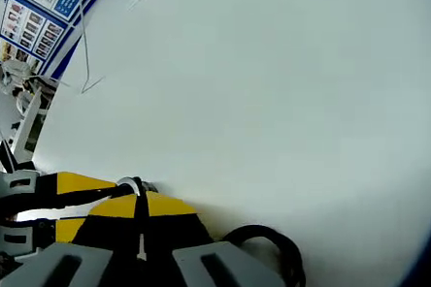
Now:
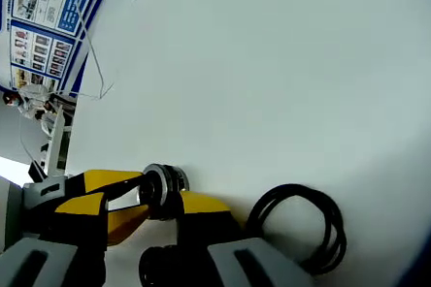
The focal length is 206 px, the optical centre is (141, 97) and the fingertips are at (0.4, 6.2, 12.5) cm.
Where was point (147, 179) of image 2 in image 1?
[119, 191]
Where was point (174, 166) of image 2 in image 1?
[148, 182]
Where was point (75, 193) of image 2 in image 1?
[45, 192]
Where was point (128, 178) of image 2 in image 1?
[101, 188]
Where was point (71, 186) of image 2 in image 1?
[42, 185]
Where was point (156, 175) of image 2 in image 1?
[130, 189]
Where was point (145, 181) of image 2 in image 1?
[117, 193]
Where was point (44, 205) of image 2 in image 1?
[12, 197]
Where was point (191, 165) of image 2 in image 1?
[165, 182]
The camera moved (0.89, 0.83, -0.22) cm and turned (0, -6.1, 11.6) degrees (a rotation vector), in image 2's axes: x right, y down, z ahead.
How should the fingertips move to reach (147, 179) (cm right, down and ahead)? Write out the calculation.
Match in image 1: (119, 191)
Lens distortion: small
Without the rotation = (119, 191) rotated by (0, 6.1, -11.6) degrees = (160, 191)
Disparity in x = 160 − 147 = 13 px
Pixels from centre = 160 − 141 = 19 px
Depth = (focal length × move right − pixels from centre × move ahead) ÷ disparity = (206 × 0.89 − 19 × (-0.22)) ÷ 13 = (183.34 − (-4.18)) ÷ 13 = 187.52 ÷ 13 = 14.4 cm
Right of the camera ≈ 0.4 cm
Down from the camera ≈ 6.1 cm
Offset = (right, down, depth) − fingertips = (0.4, 6.1, 14.4) − (0.4, 6.2, 12.5) = (0.0, -0.1, 1.9) cm
Between the fingers? no
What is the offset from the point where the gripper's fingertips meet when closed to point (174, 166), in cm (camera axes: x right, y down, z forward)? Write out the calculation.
Match in image 1: (148, 182)
Lens distortion: small
Without the rotation = (148, 182) rotated by (0, 6.1, -11.6) degrees = (187, 178)
Disparity in x = 187 − 174 = 13 px
Pixels from centre = 187 − 141 = 46 px
Depth = (focal length × move right − pixels from centre × move ahead) ÷ disparity = (206 × 0.89 − 46 × (-0.22)) ÷ 13 = (183.34 − (-10.12)) ÷ 13 = 193.46 ÷ 13 = 14.9 cm
Right of the camera ≈ 2.4 cm
Down from the camera ≈ 5.2 cm
Offset = (right, down, depth) − fingertips = (2.4, 5.2, 14.9) − (0.4, 6.2, 12.5) = (2.0, -1.0, 2.4) cm
Between the fingers? no
